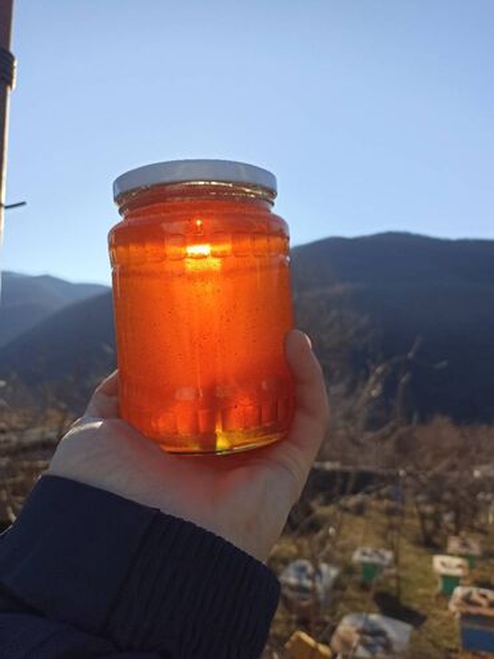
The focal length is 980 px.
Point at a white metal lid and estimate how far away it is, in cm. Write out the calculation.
Position in the image: (194, 175)
Endpoints: (114, 182), (273, 174)
Size in pixels = sqrt((273 - 114)^2 + (182 - 174)^2) = 159 px
Actual size ≈ 8.1 cm
Distance from the camera = focal length * actual size / size in pixels = 980 * 8.1 / 159 = 49.9 cm
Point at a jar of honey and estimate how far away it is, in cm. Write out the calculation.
Position in the image: (202, 305)
Endpoints: (191, 161), (212, 452)
Size in pixels = sqrt((212 - 191)^2 + (452 - 161)^2) = 292 px
Actual size ≈ 14.9 cm
Distance from the camera = focal length * actual size / size in pixels = 980 * 14.9 / 292 = 50.0 cm
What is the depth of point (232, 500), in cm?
46.7
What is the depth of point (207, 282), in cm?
49.6
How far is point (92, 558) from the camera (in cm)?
41.6
